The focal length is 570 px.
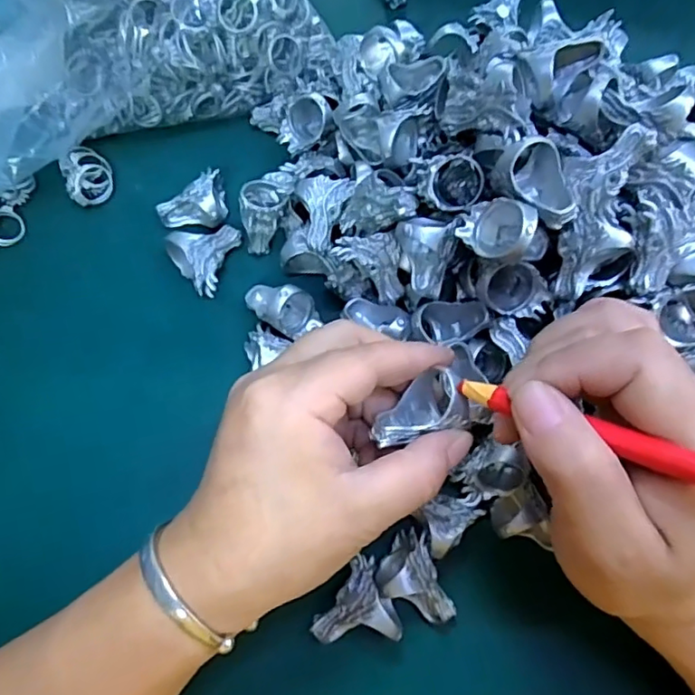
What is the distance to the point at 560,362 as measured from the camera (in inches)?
7.00

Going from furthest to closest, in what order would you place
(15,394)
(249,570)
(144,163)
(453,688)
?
(144,163) > (15,394) > (453,688) > (249,570)

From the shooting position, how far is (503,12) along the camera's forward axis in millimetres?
347

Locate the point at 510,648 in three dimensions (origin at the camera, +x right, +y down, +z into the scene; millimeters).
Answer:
(73, 135, 257)

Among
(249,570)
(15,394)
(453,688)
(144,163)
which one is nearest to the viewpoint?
(249,570)

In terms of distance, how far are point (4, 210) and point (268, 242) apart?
5.69 inches

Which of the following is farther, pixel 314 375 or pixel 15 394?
pixel 15 394

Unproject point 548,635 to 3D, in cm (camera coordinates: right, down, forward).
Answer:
(9.2, 13.1, 26.1)

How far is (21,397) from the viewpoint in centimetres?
29.3

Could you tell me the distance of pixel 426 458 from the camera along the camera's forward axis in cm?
20.3

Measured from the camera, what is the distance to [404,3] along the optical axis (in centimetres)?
37.4

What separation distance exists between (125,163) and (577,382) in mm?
277

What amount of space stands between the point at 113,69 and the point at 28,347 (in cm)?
15.7

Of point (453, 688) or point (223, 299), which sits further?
point (223, 299)

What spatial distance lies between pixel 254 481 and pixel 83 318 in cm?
17.9

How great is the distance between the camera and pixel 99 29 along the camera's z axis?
11.99 inches

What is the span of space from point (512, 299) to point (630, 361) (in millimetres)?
101

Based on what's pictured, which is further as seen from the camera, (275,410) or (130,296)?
(130,296)

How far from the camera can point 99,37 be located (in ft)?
1.004

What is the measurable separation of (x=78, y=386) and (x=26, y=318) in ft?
0.157

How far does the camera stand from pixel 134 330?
0.309 m

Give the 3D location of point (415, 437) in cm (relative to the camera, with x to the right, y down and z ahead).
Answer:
(2.5, 3.3, 21.3)

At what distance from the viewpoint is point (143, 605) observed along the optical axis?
18.9cm
